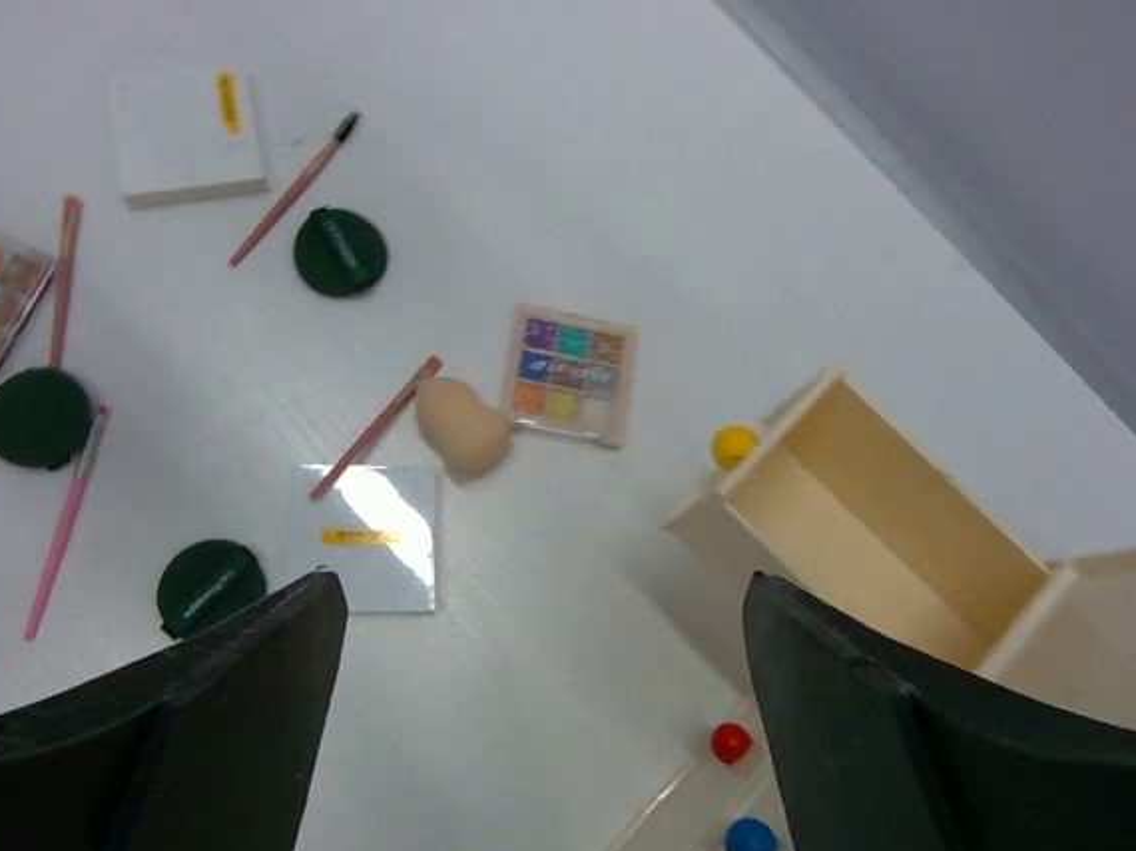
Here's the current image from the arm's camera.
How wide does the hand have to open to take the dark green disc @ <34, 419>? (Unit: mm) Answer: Something like 52 millimetres.
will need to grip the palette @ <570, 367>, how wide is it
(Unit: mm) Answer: roughly 70 millimetres
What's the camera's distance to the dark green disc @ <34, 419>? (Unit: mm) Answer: The camera is 391 millimetres from the dark green disc @ <34, 419>.
